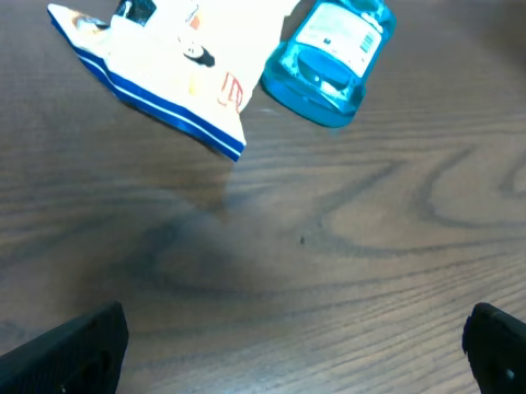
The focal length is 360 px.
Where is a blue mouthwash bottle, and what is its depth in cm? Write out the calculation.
Location: (319, 66)
Endpoints: (295, 34), (370, 72)
Span in pixels = √((370 − 295)² + (72 − 34)²) = 84 px
Actual span ≈ 6.3 cm
Distance = focal length × actual span / span in pixels = 360 × 6.3 / 84 = 27.0 cm
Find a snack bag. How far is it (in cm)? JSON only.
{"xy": [178, 54], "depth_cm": 20.4}
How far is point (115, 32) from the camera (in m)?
0.196
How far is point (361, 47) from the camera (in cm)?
27.6
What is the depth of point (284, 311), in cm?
21.7
